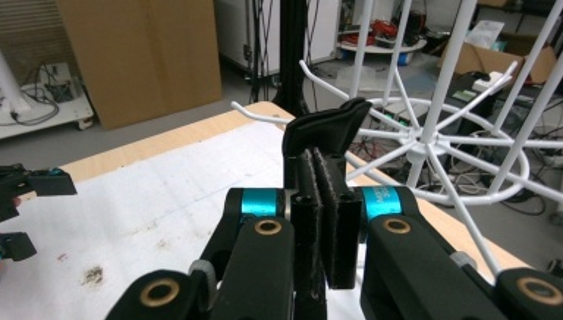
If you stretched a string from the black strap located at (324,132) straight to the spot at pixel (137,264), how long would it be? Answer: About 0.291 m.
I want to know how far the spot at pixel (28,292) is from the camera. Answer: About 0.316 m.
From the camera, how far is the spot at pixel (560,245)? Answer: About 1.256 m.
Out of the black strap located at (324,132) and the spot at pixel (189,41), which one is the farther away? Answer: The spot at pixel (189,41).
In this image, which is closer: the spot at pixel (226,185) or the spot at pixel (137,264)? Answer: The spot at pixel (137,264).
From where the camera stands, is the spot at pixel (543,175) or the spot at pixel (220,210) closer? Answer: The spot at pixel (220,210).
